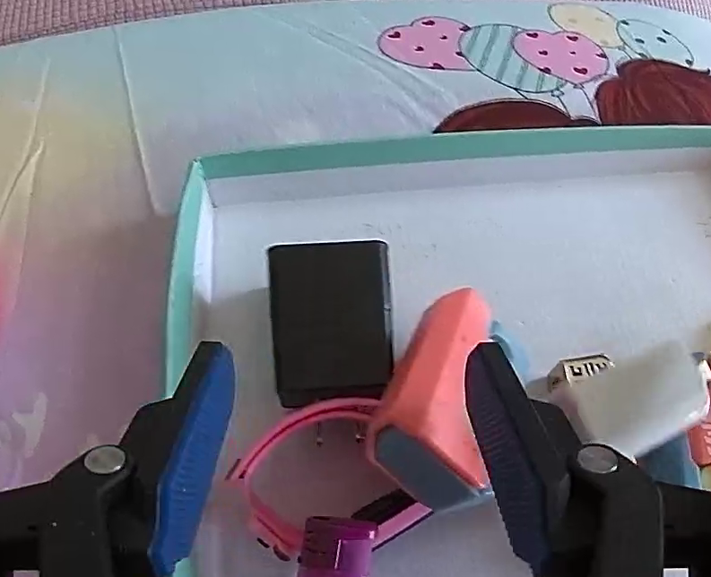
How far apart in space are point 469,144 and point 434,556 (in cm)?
15.9

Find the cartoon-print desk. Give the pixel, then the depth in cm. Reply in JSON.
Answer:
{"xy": [62, 101], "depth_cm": 26.1}

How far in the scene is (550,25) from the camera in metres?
0.32

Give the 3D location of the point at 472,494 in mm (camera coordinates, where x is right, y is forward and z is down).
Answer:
(31, 137, 55)

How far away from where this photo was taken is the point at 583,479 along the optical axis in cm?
7.6

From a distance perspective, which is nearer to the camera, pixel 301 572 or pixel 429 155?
pixel 301 572

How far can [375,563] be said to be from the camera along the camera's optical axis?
0.16m

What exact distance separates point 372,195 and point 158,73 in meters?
0.15

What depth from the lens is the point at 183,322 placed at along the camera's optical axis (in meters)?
0.18

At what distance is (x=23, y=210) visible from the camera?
226mm

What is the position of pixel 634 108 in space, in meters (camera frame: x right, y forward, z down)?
(0.159, 0.272, -0.097)

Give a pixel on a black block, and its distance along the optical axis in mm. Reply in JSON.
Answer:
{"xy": [331, 316], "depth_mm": 176}

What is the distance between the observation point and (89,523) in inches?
2.58

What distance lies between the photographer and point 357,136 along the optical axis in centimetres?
25.3

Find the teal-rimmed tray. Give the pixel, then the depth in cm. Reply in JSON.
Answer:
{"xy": [180, 316], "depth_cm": 17.9}

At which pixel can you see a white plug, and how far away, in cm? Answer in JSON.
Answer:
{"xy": [636, 397], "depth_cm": 13.6}

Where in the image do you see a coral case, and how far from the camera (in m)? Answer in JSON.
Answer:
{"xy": [438, 388], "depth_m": 0.145}

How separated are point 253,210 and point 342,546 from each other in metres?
0.14

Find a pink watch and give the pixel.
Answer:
(295, 451)

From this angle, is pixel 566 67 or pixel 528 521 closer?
pixel 528 521

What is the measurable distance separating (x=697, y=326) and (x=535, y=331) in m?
0.08

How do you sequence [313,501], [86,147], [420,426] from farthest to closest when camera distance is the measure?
1. [86,147]
2. [313,501]
3. [420,426]

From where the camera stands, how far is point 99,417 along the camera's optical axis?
0.607 feet
